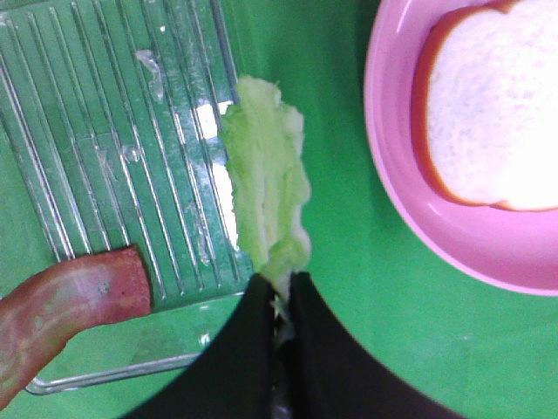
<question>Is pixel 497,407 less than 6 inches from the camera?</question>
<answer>no</answer>
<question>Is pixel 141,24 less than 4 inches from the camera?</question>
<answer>no</answer>
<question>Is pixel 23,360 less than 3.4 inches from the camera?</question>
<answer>no</answer>
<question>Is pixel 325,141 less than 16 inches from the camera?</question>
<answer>yes</answer>
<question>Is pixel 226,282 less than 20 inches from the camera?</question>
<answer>yes</answer>
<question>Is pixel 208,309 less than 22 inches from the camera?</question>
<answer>yes</answer>
